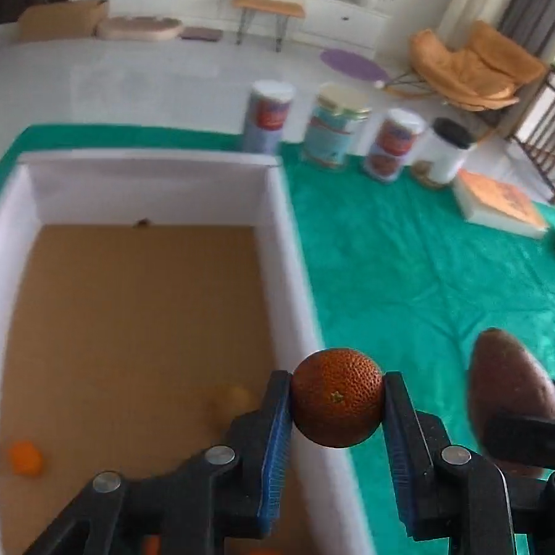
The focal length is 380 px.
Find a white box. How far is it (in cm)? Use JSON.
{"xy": [79, 186], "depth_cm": 34.6}
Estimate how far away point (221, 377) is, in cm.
35.2
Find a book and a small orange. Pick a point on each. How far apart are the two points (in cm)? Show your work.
Book: pixel (488, 203), depth ~ 65.7 cm
Small orange: pixel (337, 387), depth ~ 11.1 cm
Gap across the image ~ 33.8 cm
Depth gap = 65.7 - 11.1 = 54.6 cm
Distance = sqrt(gap across the image**2 + depth gap**2) = sqrt(33.8**2 + 54.6**2) = 64.2 cm
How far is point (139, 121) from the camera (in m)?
1.411
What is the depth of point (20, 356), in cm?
28.0
